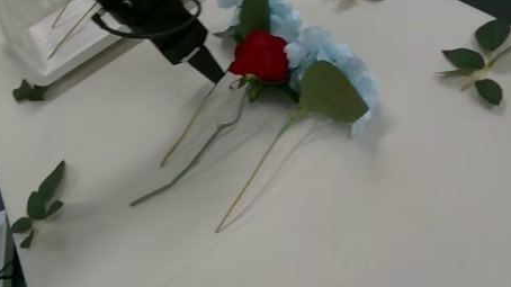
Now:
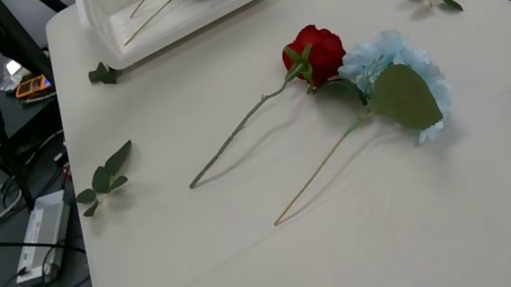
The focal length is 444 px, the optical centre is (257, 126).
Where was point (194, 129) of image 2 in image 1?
[129, 143]
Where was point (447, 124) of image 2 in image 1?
[375, 114]
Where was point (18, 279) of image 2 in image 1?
out of view
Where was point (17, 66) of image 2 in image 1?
out of view
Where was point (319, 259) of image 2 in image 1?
[264, 264]
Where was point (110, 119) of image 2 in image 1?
[40, 140]
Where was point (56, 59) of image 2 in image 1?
out of view
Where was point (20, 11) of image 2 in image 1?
out of view
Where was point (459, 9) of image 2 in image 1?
out of view
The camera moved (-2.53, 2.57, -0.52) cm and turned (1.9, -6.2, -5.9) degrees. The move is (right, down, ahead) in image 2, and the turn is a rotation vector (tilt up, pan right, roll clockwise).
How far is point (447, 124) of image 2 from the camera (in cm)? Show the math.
In image 1: (375, 114)
Lens distortion: small
With the camera's turn undone = (375, 114) rotated by (-1.9, 6.2, 5.9) degrees = (428, 144)
Disparity in y = 144 - 124 = 20 px
Pixels from centre = 144 - 126 = 18 px
Depth = (focal length × move down - pixels from centre × move ahead) / disparity = (444 × 2.57 - 18 × (-0.52)) / 20 = (1141.08 - (-9.36)) / 20 = 1150.44 / 20 = 57.5 cm
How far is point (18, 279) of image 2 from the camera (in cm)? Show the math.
In image 1: out of view, so can't triangulate
Depth ≈ 151.6 cm
